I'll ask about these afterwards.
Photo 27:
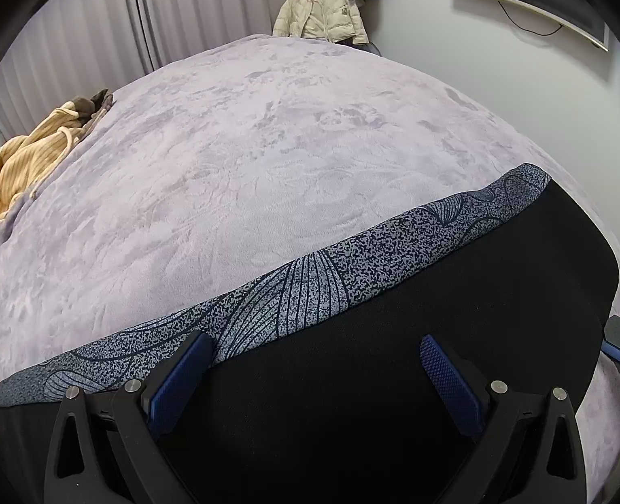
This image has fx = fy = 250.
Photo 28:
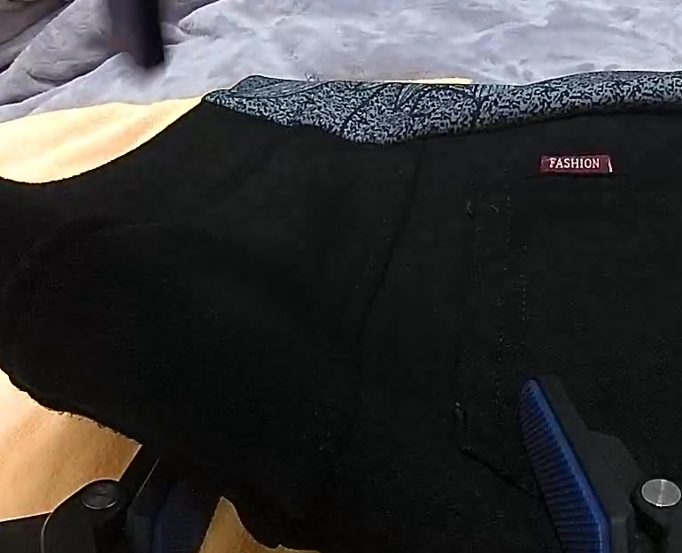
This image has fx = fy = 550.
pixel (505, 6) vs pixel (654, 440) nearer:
pixel (654, 440)
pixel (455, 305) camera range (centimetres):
13
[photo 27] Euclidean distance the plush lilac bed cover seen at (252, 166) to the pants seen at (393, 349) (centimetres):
17
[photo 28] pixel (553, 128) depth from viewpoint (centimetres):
16
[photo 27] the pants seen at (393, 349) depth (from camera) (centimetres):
10
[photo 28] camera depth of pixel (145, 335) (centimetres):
8
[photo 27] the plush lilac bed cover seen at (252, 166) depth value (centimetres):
19
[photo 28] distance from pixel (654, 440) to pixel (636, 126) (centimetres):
10
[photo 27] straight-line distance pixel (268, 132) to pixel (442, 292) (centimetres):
20
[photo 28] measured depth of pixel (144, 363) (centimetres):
8
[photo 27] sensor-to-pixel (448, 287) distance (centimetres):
11
